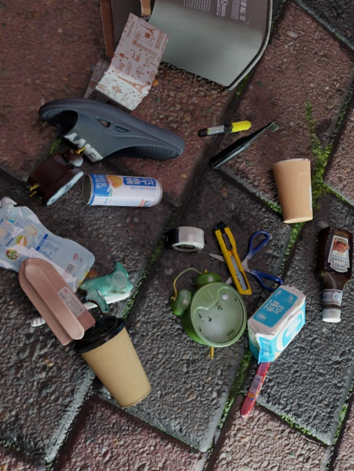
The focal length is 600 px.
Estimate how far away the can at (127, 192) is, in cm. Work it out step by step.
Edges: (83, 189), (162, 192)
Physical size across the line of sight ~ 14.1 cm
Apparent size = sqrt((162 - 83)**2 + (192 - 189)**2) = 79 px
Depth = focal length * physical size / apparent size = 600 * 14.1 / 79 = 107.1 cm
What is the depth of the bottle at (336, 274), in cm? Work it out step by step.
Edges: (335, 227), (332, 322)
Physical size across the line of sight ~ 19.9 cm
Apparent size = sqrt((335 - 332)**2 + (322 - 227)**2) = 95 px
Depth = focal length * physical size / apparent size = 600 * 19.9 / 95 = 125.7 cm
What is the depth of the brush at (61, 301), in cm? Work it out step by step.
Edges: (25, 259), (82, 338)
Physical size across the line of sight ~ 15.0 cm
Apparent size = sqrt((82 - 25)**2 + (338 - 259)**2) = 97 px
Depth = focal length * physical size / apparent size = 600 * 15.0 / 97 = 92.8 cm
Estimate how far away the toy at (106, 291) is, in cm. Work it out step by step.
Edges: (86, 300), (127, 272)
Physical size across the line of sight ~ 8.4 cm
Apparent size = sqrt((127 - 86)**2 + (300 - 272)**2) = 50 px
Depth = focal length * physical size / apparent size = 600 * 8.4 / 50 = 100.8 cm
